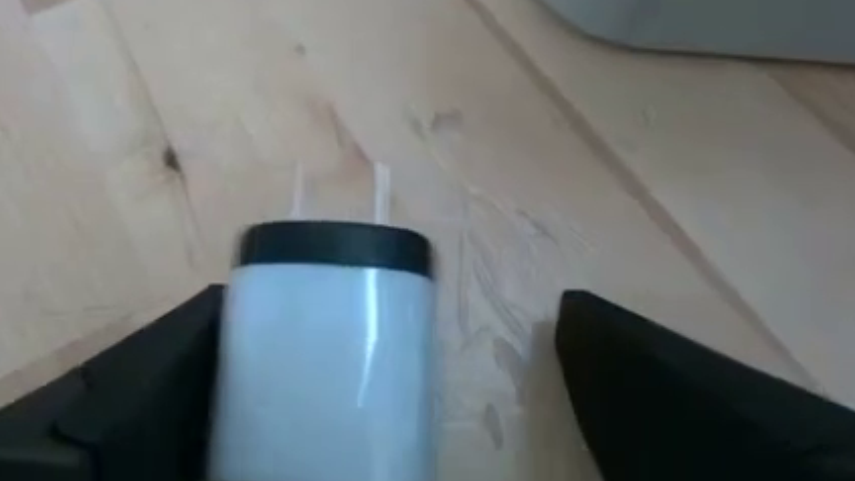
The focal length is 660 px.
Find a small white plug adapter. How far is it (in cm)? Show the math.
Pixel: (322, 350)
Edges: (222, 322), (434, 339)
Size in pixels = √((434 − 222)² + (339 − 322)²) = 213 px
True size ≈ 2.7 cm
Depth = focal length × true size / size in pixels = 660 × 2.7 / 213 = 8.4 cm
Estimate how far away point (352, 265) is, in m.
0.08
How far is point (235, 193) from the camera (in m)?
0.12
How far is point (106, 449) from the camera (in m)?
0.06
